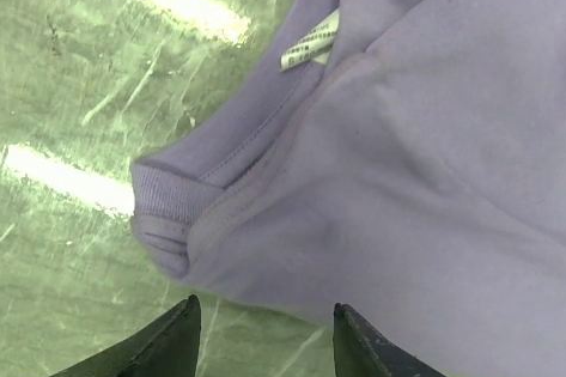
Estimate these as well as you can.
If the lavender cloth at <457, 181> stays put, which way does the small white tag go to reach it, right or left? right
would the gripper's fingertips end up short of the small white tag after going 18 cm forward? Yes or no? no
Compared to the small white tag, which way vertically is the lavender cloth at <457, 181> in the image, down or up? down
